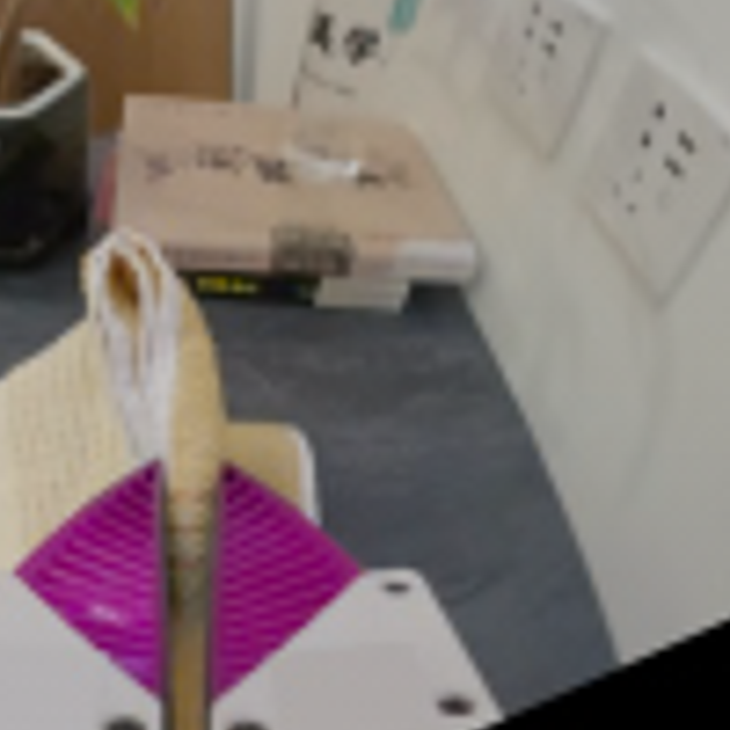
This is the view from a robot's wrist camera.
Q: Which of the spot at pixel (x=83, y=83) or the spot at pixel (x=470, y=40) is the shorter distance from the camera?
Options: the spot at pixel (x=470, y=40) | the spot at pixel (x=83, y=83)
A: the spot at pixel (x=83, y=83)
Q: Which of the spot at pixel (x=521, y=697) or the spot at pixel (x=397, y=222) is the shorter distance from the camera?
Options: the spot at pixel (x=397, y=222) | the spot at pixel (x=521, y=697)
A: the spot at pixel (x=521, y=697)
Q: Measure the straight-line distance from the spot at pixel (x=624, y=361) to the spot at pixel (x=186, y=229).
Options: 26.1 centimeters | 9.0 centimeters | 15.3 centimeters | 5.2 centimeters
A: 26.1 centimeters
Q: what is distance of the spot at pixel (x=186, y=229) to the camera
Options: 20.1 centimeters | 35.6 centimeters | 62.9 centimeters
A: 35.6 centimeters
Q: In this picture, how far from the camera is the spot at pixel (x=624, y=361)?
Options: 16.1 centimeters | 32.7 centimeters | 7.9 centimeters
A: 32.7 centimeters
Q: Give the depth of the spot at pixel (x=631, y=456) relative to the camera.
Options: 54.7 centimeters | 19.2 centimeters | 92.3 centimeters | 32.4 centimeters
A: 32.4 centimeters
